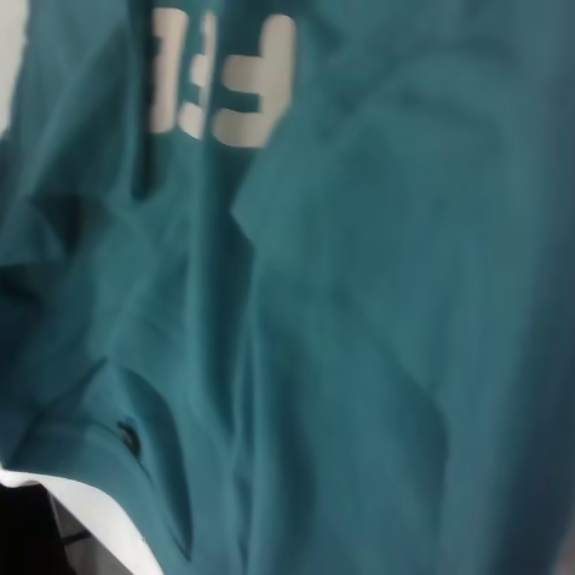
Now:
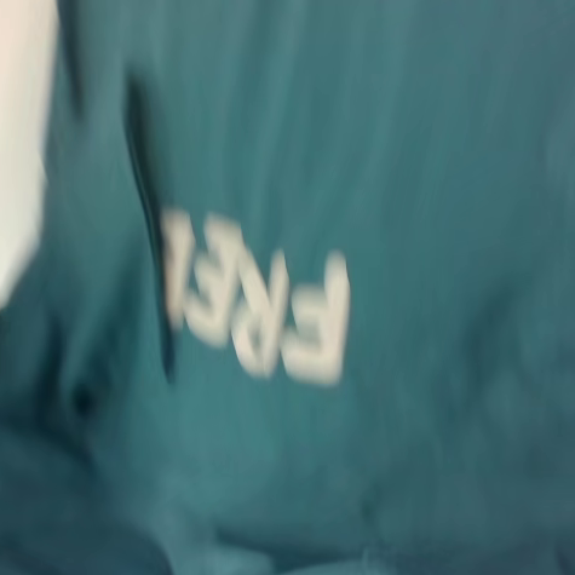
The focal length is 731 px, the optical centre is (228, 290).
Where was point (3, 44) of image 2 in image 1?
out of view
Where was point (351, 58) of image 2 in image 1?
out of view
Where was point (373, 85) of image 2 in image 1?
out of view
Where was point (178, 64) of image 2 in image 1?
out of view
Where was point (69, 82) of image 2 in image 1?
out of view
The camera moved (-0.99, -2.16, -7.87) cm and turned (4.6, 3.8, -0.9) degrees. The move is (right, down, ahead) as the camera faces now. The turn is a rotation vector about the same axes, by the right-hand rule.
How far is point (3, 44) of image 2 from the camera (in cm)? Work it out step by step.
Same point in image 1: out of view, so can't triangulate
Estimated depth ≈ 61.6 cm
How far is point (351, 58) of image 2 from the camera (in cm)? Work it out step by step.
Same point in image 1: out of view, so can't triangulate
Estimated depth ≈ 32.0 cm
